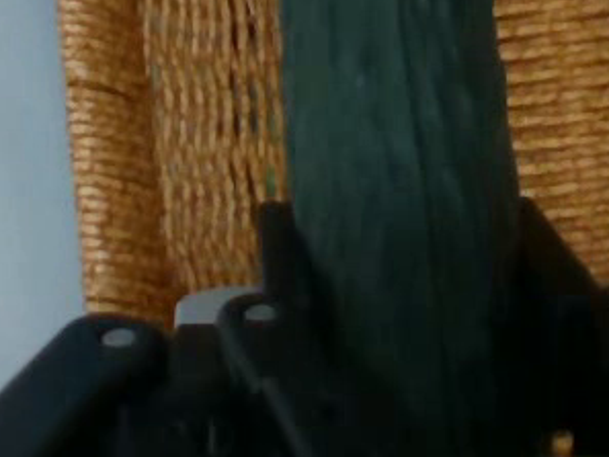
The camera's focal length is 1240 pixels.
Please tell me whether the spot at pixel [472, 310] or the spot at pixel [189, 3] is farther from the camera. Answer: The more distant is the spot at pixel [189, 3].
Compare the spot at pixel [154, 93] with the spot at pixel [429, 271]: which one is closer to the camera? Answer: Closer: the spot at pixel [429, 271]
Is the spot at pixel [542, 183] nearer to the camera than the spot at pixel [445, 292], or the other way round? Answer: Looks like the spot at pixel [445, 292].
